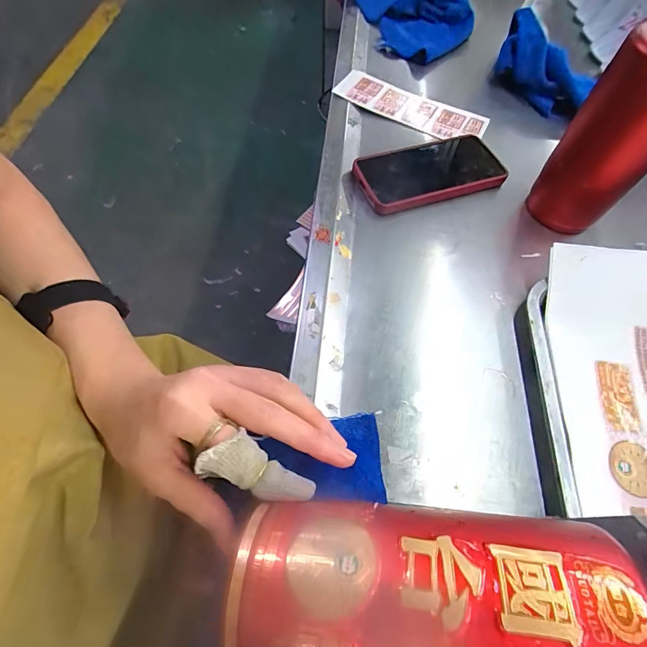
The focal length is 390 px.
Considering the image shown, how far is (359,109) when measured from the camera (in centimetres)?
51.0

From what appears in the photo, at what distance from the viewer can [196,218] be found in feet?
4.407

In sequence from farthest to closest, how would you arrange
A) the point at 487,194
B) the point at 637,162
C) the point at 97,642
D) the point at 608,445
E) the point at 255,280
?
the point at 255,280 > the point at 487,194 > the point at 637,162 > the point at 608,445 > the point at 97,642

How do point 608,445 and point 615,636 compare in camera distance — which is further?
point 608,445

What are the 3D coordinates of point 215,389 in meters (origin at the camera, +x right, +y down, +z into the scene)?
(-0.064, 0.039, 0.228)

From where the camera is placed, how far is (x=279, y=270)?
126.2 cm

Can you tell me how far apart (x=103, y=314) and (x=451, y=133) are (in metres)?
0.457

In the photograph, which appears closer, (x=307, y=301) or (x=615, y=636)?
(x=615, y=636)

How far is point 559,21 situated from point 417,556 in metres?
1.020

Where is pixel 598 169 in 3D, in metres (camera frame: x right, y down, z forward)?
(0.261, -0.146, 0.365)

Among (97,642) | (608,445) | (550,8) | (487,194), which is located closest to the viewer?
(97,642)

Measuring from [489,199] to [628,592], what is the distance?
38.7 cm

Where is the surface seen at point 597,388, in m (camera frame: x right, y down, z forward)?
(0.236, 0.056, 0.332)

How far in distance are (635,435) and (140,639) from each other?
1.431 feet

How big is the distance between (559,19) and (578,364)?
81.0 centimetres

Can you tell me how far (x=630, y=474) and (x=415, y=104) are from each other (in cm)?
48.7

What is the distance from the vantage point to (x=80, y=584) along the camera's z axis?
0.809 feet

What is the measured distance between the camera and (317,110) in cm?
164.0

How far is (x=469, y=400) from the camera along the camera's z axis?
325mm

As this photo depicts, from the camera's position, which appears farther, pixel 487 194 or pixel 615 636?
pixel 487 194

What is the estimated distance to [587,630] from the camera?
0.448ft

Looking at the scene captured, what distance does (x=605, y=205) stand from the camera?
40.0cm

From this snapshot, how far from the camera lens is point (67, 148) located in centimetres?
157.0
